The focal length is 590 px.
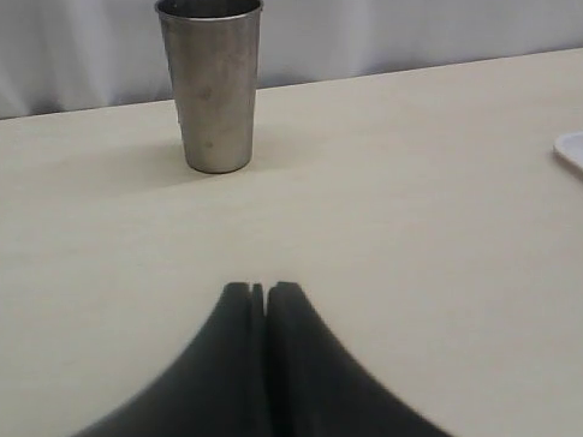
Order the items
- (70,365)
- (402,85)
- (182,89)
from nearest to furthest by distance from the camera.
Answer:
(70,365)
(182,89)
(402,85)

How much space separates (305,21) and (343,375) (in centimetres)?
64.4

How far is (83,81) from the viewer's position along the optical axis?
629mm

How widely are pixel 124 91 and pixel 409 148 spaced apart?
31.9cm

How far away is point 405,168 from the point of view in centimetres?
53.1

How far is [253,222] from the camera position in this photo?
46.2 centimetres

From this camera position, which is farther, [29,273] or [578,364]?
[29,273]

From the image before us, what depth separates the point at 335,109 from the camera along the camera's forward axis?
63.8 cm

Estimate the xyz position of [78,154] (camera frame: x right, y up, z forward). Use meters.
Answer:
(-0.204, 0.062, 0.560)

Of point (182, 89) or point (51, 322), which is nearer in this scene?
point (51, 322)

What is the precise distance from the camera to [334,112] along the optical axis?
635mm

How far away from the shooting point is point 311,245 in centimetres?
43.8

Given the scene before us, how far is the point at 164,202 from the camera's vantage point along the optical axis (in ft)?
1.60

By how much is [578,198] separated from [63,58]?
508 millimetres

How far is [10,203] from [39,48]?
19.6 centimetres

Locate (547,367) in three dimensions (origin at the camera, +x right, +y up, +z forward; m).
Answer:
(0.143, -0.083, 0.343)

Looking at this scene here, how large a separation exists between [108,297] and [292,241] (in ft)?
0.45

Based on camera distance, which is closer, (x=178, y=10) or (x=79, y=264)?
(x=79, y=264)

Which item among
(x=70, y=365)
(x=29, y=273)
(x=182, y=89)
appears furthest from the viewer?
(x=182, y=89)

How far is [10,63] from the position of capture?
0.59m

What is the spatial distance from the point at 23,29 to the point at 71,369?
392 millimetres

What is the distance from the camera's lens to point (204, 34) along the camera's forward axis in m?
0.44

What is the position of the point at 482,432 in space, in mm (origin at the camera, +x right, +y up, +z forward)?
(96, -108, 309)
